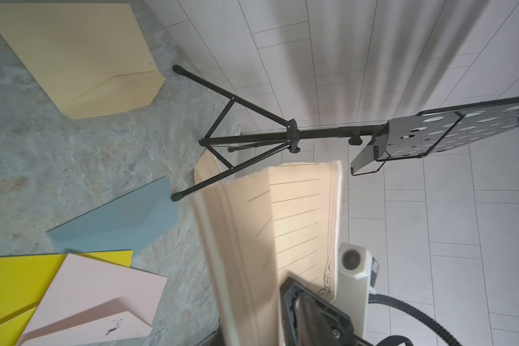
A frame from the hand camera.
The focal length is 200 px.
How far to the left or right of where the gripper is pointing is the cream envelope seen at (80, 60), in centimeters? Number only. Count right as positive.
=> -29.4
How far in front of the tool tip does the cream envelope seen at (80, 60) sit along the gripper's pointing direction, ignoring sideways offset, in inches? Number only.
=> 11.5
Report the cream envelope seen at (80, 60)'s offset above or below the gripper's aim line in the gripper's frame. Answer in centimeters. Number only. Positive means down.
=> -11.5
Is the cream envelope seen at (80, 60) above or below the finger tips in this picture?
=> above
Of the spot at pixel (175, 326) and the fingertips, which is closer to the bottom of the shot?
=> the spot at pixel (175, 326)
